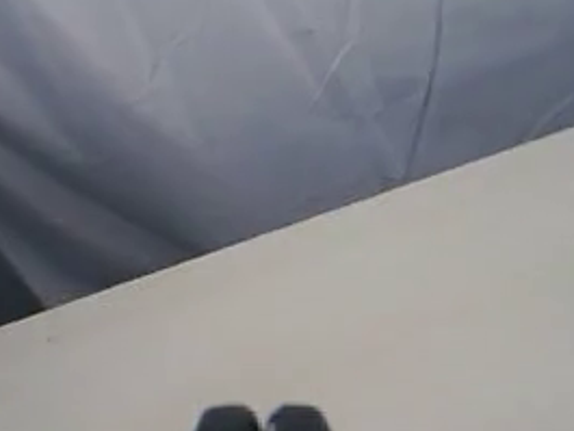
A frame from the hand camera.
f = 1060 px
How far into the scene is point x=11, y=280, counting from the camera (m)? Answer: around 1.082 metres
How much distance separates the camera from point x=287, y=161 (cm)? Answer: around 91.6 centimetres
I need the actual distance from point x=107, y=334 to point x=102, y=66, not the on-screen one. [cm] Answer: around 25.5 centimetres
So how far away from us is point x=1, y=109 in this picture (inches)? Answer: around 36.2 inches
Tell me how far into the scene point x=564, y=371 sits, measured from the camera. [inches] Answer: around 21.7 inches
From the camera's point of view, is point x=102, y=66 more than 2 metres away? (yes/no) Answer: no
